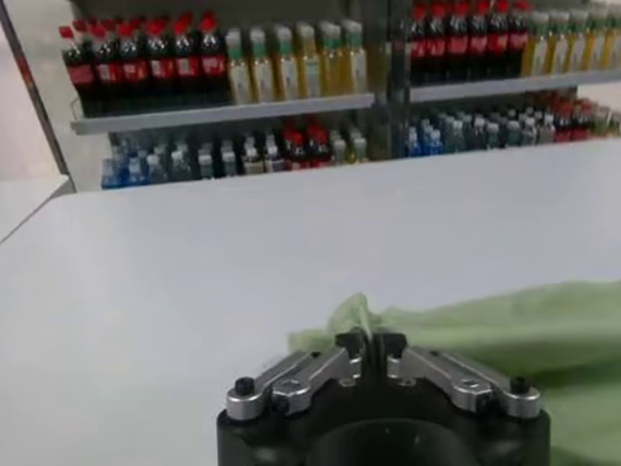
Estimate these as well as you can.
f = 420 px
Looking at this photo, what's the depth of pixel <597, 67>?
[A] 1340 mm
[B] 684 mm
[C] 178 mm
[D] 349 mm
A
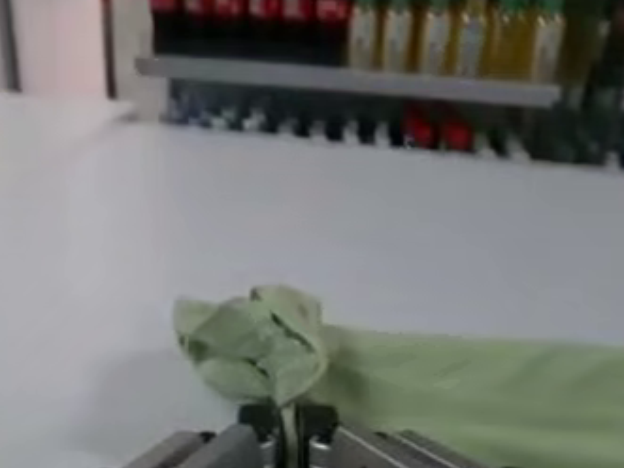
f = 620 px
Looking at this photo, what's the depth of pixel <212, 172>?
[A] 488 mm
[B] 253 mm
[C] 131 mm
A
